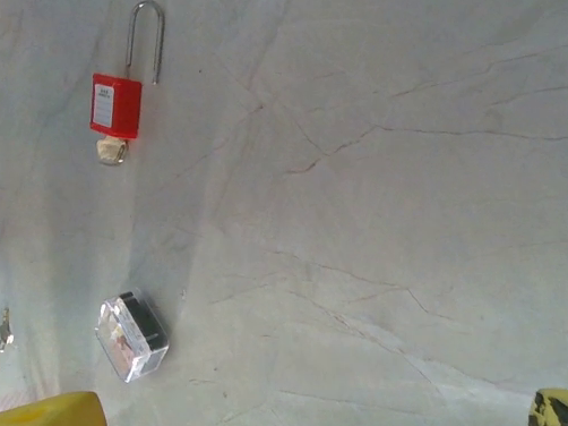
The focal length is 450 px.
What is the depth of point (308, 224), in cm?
26.8
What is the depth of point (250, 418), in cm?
32.1
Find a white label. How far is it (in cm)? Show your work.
Position in the image: (103, 92)
Opposite edges: (102, 124), (104, 85)
Size in the image = sqrt((104 - 102)**2 + (124 - 85)**2) = 39 px
Real size ~ 3.0 cm
Distance = focal length * real size / size in the image = 450 * 3.0 / 39 = 34.6 cm
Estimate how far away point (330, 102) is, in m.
0.25
